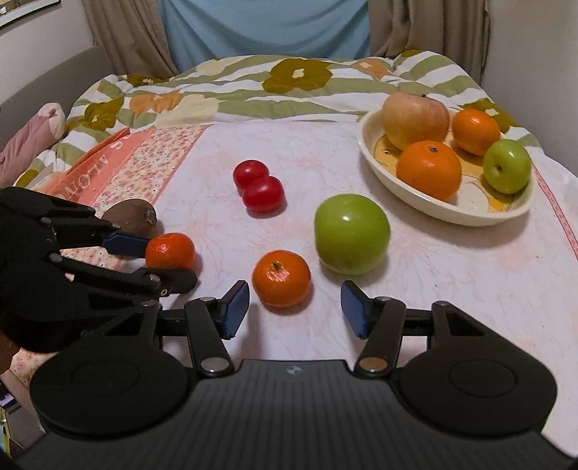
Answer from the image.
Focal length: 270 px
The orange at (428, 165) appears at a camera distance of 18.5 cm.
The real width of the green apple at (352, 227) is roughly 4.7 cm.
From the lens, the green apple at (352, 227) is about 15.5 cm away.
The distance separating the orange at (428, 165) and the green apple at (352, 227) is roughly 8.9 cm.
